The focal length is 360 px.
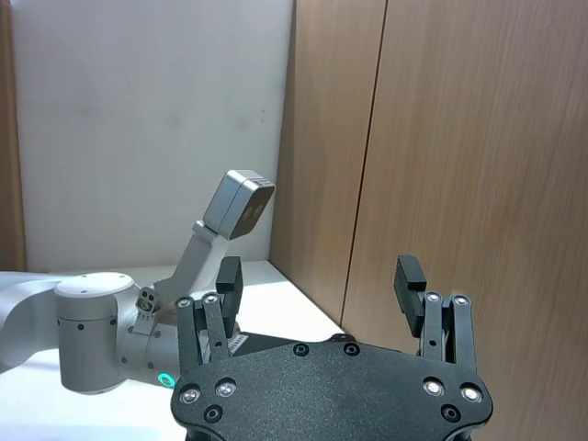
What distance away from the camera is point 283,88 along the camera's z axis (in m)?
0.854

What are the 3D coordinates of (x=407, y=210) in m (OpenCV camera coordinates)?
(0.157, -0.013, 0.509)

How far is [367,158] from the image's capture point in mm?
587

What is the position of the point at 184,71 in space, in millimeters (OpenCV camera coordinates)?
(-237, -317, 763)

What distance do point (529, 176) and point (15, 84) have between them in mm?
840

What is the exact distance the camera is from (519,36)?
0.358m

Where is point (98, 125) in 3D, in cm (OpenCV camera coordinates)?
(-40.3, -19.4, 73.3)

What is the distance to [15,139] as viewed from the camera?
68.2 cm

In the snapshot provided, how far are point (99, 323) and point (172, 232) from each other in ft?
1.992

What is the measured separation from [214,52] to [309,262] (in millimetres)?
494

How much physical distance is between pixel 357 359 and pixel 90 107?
0.790 metres

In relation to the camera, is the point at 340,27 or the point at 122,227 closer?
the point at 340,27

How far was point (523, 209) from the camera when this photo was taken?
36.3 centimetres

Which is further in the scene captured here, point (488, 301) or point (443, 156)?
point (443, 156)

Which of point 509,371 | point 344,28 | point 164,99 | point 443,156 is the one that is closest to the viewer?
point 509,371

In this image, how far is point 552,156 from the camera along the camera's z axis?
33.9cm

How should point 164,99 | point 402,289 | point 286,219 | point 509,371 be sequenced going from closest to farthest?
point 402,289
point 509,371
point 164,99
point 286,219

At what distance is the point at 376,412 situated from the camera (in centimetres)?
9.8

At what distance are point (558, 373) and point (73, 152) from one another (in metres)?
0.850

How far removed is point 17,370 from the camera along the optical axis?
477 mm

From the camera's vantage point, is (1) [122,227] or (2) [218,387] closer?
(2) [218,387]

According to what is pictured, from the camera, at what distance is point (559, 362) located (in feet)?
1.090

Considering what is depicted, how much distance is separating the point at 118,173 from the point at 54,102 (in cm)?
17.4
